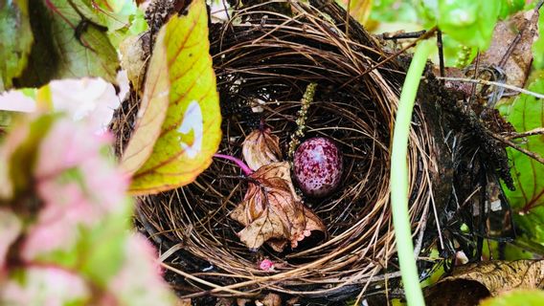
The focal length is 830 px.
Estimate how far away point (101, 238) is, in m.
0.121
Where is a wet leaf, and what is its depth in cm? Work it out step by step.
Pixel: (274, 210)
Edge pixels: (260, 168), (291, 247)
Span in the image = sqrt((291 - 260)**2 + (247 - 168)**2) = 85 px
True span ~ 2.9 cm
Distance = focal length * true span / span in the image = 830 * 2.9 / 85 = 28.3 cm
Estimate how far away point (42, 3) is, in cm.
21.0
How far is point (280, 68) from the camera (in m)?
0.303
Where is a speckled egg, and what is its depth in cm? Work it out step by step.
Pixel: (318, 166)
Edge pixels: (316, 197), (319, 137)
Span in the image = sqrt((319 - 316)**2 + (197 - 137)**2) = 60 px
True span ~ 2.2 cm
Distance = focal length * true span / span in the image = 830 * 2.2 / 60 = 30.4 cm
